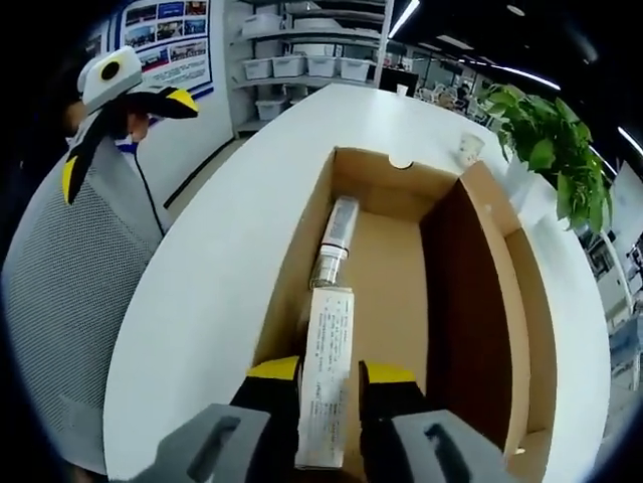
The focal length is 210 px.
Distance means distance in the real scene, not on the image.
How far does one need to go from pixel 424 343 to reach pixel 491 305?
0.262 feet

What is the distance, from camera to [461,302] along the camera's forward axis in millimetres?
166

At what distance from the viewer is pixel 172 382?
5.35 inches

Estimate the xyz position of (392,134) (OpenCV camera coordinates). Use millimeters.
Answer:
(164, -338, 476)

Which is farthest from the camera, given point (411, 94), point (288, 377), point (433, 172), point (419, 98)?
point (419, 98)

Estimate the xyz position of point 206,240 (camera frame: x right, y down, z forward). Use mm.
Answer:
(-156, -25, 232)

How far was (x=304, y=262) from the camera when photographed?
0.578 ft

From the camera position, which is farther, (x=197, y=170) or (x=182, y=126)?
(x=197, y=170)

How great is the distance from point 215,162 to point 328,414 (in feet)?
7.326

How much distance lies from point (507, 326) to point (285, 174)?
0.345m

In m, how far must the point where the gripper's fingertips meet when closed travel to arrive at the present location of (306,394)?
0.042

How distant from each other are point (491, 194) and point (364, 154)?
17.9 centimetres

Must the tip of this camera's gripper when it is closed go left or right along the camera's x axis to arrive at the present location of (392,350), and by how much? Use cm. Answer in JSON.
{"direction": "right", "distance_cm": 4.6}

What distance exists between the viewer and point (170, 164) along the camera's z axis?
3.943ft

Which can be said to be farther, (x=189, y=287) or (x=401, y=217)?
(x=401, y=217)

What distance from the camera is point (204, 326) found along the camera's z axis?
175 millimetres

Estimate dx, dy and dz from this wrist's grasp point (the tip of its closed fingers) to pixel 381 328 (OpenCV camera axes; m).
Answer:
(0.037, 0.009, 0.062)

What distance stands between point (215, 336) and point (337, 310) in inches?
5.12

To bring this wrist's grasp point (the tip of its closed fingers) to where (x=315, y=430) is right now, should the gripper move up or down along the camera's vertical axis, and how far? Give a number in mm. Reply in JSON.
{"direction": "down", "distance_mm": 37}

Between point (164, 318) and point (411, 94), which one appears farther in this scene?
point (411, 94)

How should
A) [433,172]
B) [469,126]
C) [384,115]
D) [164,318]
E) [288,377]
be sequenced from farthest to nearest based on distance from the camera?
1. [469,126]
2. [384,115]
3. [433,172]
4. [164,318]
5. [288,377]

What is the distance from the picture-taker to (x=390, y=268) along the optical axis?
229mm

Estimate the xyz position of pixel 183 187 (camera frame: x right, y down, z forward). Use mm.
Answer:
(-1299, -645, 1455)

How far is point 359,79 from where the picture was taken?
1.457m

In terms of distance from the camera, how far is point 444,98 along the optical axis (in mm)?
3303

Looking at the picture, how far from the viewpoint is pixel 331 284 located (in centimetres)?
19.2

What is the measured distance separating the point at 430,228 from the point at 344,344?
20.9cm
